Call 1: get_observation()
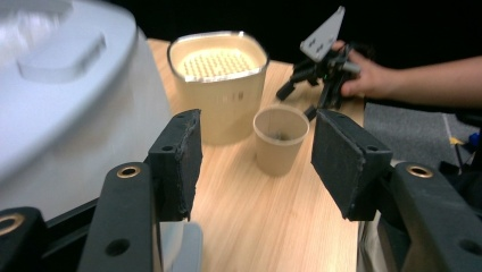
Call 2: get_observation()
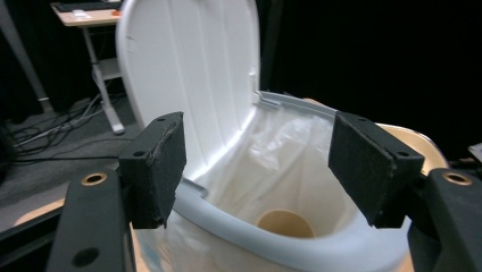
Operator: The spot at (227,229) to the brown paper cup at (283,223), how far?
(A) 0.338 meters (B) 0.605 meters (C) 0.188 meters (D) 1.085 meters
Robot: (C)
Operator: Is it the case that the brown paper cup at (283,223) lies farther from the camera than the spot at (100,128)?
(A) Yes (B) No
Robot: (B)
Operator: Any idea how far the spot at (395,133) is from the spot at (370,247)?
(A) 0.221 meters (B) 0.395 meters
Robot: (B)
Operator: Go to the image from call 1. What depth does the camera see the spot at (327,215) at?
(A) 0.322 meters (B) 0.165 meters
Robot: (A)
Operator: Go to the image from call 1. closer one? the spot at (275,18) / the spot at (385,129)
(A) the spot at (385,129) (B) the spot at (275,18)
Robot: (B)
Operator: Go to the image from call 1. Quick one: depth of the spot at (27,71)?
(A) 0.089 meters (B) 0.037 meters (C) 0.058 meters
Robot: (A)
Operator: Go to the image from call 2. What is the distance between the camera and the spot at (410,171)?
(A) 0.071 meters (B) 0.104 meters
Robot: (A)
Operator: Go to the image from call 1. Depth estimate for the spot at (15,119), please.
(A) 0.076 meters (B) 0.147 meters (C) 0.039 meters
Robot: (A)
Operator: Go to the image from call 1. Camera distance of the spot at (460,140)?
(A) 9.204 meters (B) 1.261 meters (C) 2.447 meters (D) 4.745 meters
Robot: (B)
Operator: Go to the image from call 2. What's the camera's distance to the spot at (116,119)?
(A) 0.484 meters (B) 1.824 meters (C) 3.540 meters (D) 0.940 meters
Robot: (B)
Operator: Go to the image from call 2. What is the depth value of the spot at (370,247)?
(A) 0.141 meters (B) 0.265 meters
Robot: (A)
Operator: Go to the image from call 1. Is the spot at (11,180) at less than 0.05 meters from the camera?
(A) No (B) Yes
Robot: (A)
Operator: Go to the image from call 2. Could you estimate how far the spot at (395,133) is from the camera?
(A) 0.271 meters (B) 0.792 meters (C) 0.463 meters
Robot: (C)
